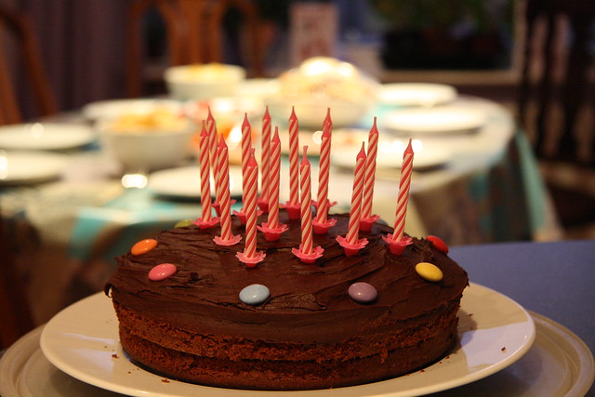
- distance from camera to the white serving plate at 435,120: 9 ft.
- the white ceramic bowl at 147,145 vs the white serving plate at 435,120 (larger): The white serving plate.
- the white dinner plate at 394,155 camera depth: 8 ft.
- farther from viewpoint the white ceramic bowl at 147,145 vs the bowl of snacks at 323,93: The bowl of snacks.
